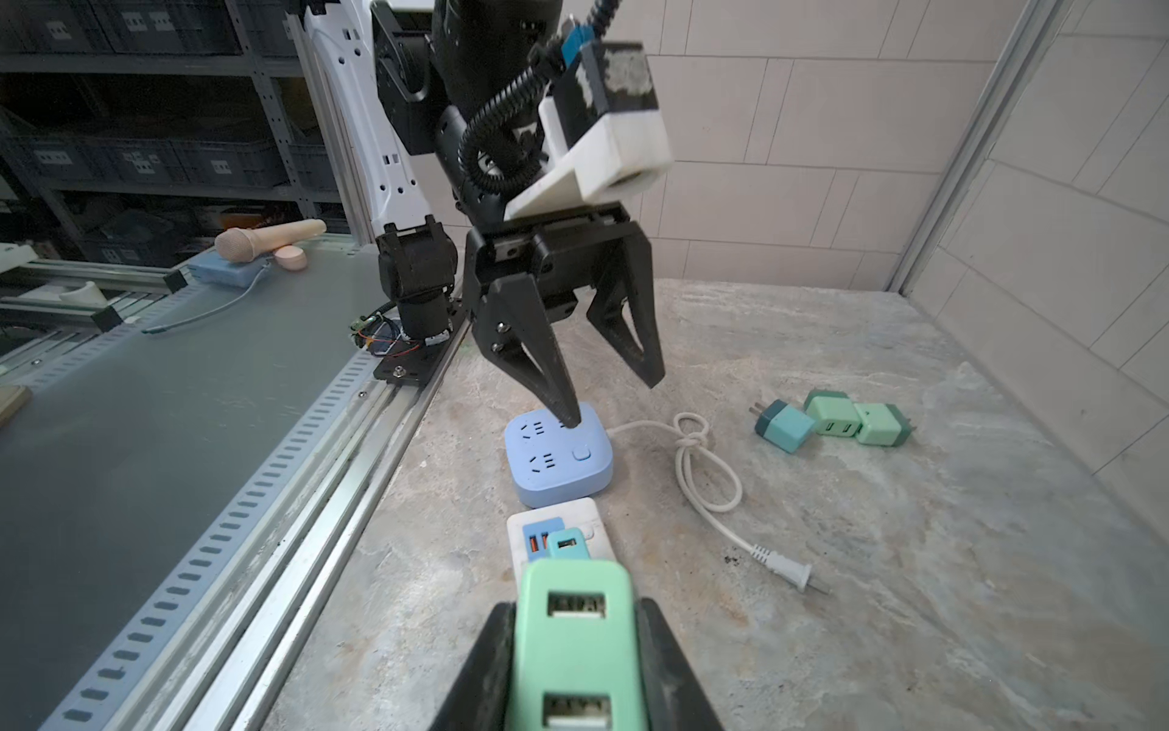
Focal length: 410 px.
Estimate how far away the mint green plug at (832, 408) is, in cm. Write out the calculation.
Real size ≈ 5.1 cm
Opposite edges: (831, 435), (834, 391)
Size in the image = sqrt((834 - 831)^2 + (435 - 391)^2) = 44 px
Depth = focal length * real size / size in the image = 410 * 5.1 / 44 = 47.5 cm
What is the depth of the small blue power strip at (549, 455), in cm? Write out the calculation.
Real size ≈ 9.8 cm
Opposite edges: (509, 465), (609, 442)
Size in the image = sqrt((609 - 509)^2 + (465 - 442)^2) = 103 px
Depth = focal length * real size / size in the image = 410 * 9.8 / 103 = 39.0 cm
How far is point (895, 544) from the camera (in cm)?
37.1
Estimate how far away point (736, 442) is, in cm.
46.1
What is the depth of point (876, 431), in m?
0.45
